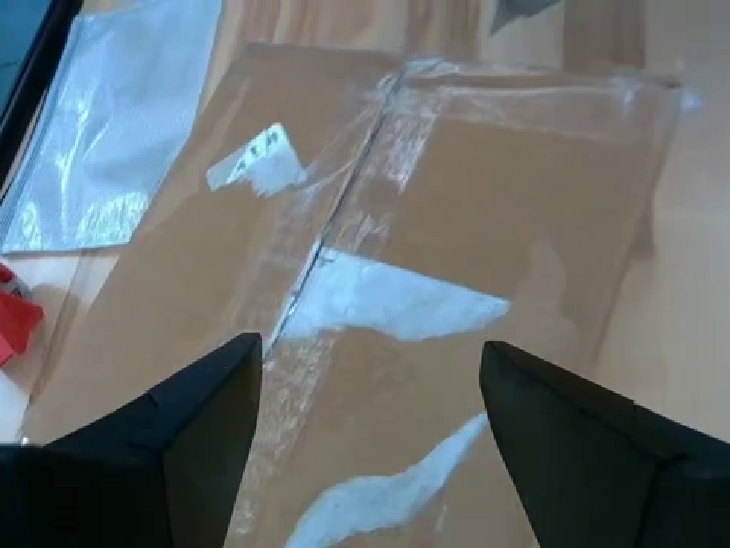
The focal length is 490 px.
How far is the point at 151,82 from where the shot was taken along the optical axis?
0.432 m

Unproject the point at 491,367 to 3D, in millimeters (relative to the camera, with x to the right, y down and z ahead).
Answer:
(26, 19, 104)

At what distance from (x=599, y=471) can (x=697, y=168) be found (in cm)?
25.3

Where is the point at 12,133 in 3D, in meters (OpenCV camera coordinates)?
(-0.344, -0.138, 0.452)

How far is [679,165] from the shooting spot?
0.268 metres

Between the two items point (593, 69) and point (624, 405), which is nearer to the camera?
point (624, 405)

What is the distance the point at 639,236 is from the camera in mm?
260

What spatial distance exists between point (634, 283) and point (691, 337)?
3.3 cm

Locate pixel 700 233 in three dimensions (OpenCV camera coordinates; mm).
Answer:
(163, -20, 252)

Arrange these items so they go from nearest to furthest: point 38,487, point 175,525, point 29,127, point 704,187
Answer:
point 38,487, point 175,525, point 704,187, point 29,127

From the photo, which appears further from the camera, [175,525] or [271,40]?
[271,40]

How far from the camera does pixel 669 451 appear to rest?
6.3cm

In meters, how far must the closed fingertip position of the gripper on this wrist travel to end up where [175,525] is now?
0.057

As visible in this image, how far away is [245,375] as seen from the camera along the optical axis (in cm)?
9.0

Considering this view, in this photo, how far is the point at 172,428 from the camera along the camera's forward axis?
63mm

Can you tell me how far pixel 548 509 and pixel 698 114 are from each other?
0.893ft

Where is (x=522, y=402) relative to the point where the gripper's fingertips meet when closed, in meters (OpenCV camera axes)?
(0.026, 0.003, -0.021)

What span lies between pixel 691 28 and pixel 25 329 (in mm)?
473

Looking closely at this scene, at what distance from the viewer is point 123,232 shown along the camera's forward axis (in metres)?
0.370

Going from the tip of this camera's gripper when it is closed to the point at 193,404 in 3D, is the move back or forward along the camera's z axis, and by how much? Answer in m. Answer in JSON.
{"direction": "back", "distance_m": 0.039}

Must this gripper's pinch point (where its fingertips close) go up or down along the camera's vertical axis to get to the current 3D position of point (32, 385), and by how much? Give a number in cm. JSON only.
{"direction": "down", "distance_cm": 6.2}

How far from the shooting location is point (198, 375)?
3.22 inches

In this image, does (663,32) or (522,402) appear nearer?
(522,402)

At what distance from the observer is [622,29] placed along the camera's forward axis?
0.310 metres

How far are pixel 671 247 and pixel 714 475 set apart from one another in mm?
232

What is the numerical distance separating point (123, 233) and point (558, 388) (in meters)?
0.365

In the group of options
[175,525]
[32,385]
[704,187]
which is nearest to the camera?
[175,525]
